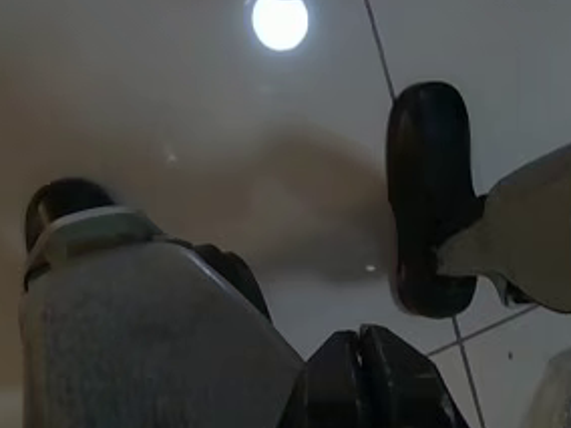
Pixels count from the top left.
Operator: Is the distance from the camera to the spot at (397, 1) greater than the distance to the spot at (393, 420)?
1) No
2) Yes
Robot: 2
Operator: Can you tell how far the spot at (254, 238) is from the camera?
1) 25.1 in
2) 55.1 in
Robot: 1
Operator: In this picture, how far from the camera is the spot at (326, 35)?
1) 11.6 in
2) 24.7 in
3) 16.9 in
Robot: 2
Operator: Distance, the spot at (139, 169) to the spot at (254, 238)?
1) 4.1 in
2) 2.1 in
Robot: 1
Operator: What's the distance to the spot at (376, 286) from the camera position?
1) 12.8 in
2) 54.6 in
3) 26.4 in
Robot: 3
Operator: Tell me how far it is between the spot at (376, 286) and the spot at (397, 1).
1) 9.0 in
2) 3.8 in
3) 5.8 in
Robot: 1
Operator: Give me the depth of the spot at (61, 246).
1) 12.2 in
2) 2.9 in
3) 1.4 in
4) 5.9 in
Robot: 1
